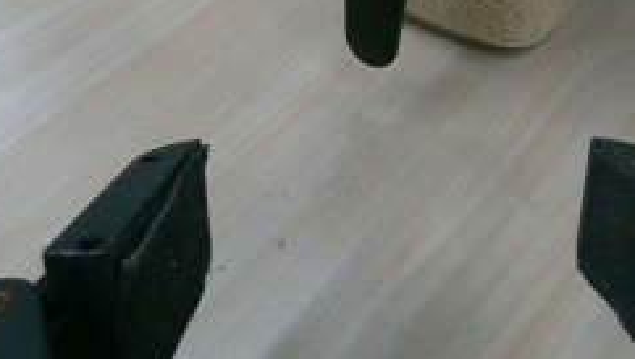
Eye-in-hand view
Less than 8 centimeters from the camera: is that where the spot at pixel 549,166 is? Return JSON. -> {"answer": false}
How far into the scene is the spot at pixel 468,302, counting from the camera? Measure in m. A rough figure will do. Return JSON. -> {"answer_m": 0.13}
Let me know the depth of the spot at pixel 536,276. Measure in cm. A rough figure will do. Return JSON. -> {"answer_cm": 13}
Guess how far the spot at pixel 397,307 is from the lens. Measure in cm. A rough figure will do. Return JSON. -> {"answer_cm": 13}
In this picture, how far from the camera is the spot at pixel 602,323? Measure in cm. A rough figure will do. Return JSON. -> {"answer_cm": 13}
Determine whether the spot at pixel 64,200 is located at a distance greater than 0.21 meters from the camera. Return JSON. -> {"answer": false}
